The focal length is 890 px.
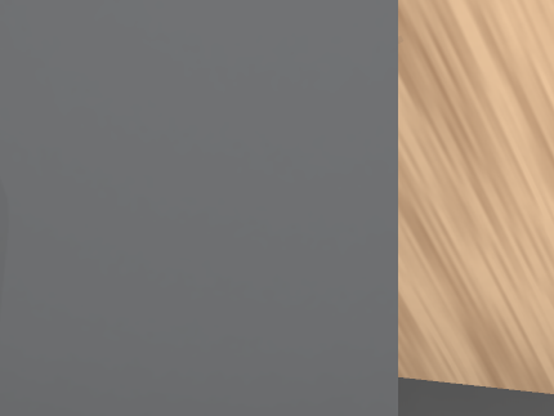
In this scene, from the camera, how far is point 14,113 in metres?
0.054

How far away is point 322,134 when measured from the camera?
55mm

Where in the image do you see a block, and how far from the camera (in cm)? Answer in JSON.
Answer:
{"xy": [138, 161], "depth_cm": 5.6}

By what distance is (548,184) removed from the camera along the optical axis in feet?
0.259

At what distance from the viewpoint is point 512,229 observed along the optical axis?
3.17 inches

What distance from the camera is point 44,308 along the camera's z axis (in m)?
0.059

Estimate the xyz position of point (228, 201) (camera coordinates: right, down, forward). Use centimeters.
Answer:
(-0.3, 0.0, 5.7)

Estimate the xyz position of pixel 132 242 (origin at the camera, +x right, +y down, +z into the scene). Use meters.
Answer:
(-0.009, 0.002, 0.058)

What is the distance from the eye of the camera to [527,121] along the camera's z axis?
77 mm

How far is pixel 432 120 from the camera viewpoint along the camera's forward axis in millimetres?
77

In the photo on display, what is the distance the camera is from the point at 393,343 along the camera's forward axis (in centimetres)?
6.1
